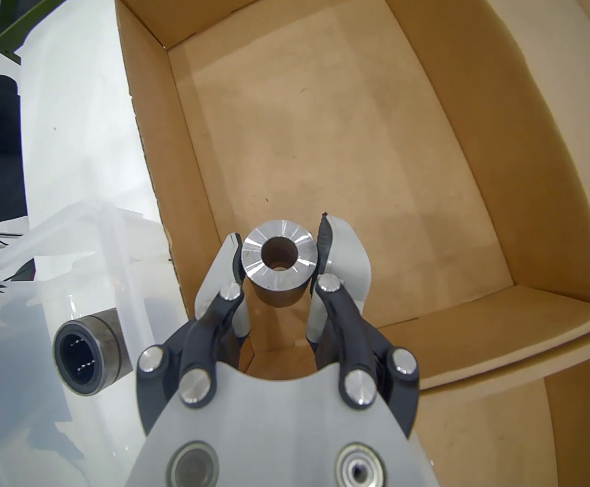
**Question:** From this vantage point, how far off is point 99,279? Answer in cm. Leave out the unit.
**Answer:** 21.0

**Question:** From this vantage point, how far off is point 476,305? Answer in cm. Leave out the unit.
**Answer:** 14.1

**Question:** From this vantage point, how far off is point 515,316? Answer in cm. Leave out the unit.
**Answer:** 11.5

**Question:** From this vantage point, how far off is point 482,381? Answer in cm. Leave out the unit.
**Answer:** 9.1

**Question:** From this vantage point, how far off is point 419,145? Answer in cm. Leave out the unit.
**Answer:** 15.7

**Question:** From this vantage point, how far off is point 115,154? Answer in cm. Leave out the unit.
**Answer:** 21.6

